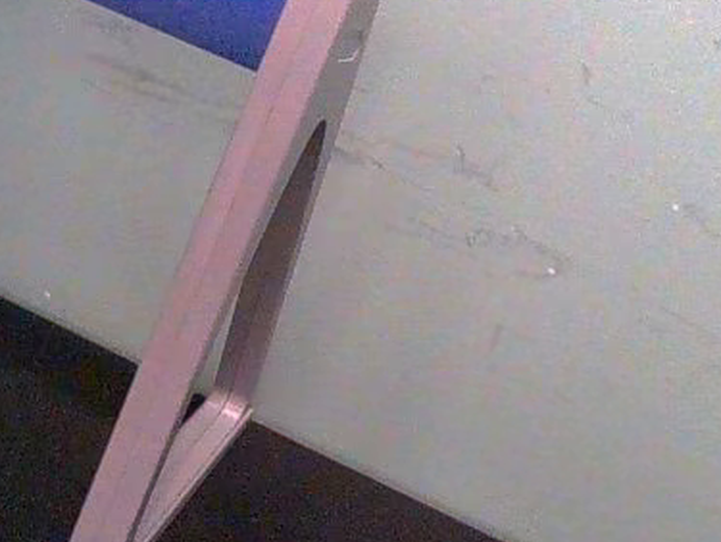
Depth to point 116,250, please. Give it in cm. Digits only. -> 44.2
Measure point 495,429 to point 116,250, straight line. Give it in cm. Digits only. -> 24.1
how far away is point 93,166 from point 33,229
Give it in cm. Digits only. -> 5.9
Which is nearer to the camera, would you say: point 33,229 or point 174,387? -> point 174,387
How much distance separates the camera from point 127,4? Give it in cm. Digits only. -> 27.2
the depth at point 481,239? Give it in cm. Digits only. -> 39.7
Is point 93,166 more distant from the camera than 20 cm? True or false? -> true
